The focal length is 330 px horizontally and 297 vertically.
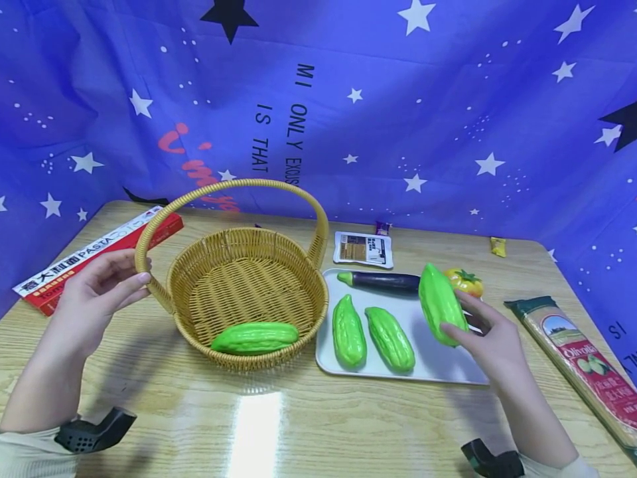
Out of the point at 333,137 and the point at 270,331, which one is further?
the point at 333,137

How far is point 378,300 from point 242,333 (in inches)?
9.66

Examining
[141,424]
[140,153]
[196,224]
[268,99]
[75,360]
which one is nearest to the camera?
[75,360]

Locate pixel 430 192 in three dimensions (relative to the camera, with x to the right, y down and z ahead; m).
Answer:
(0.227, -0.105, 0.660)

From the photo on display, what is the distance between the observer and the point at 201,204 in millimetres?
757

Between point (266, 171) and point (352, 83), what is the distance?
21.6cm

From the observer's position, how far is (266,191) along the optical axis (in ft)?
2.197

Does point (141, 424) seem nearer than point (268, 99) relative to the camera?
Yes

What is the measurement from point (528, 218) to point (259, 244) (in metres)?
0.577

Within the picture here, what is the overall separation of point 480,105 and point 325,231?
0.322m

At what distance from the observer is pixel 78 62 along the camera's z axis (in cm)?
50.7

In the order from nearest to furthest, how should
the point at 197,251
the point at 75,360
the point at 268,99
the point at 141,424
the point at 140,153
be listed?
the point at 75,360 < the point at 141,424 < the point at 268,99 < the point at 197,251 < the point at 140,153

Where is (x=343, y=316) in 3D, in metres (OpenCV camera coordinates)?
(0.039, 0.135, 0.515)

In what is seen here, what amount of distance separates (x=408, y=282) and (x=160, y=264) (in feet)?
1.477

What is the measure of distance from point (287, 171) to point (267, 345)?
13.07 inches

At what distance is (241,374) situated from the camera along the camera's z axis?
47.9 centimetres

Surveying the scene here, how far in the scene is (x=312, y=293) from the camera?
1.856 feet

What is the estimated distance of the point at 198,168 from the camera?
60.1 centimetres

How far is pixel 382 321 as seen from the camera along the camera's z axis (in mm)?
510

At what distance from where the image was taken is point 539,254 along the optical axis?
2.438 feet

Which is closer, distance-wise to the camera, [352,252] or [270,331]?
[270,331]

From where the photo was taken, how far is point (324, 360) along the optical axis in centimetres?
49.5

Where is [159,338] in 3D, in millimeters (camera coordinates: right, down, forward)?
(-246, 172, 511)
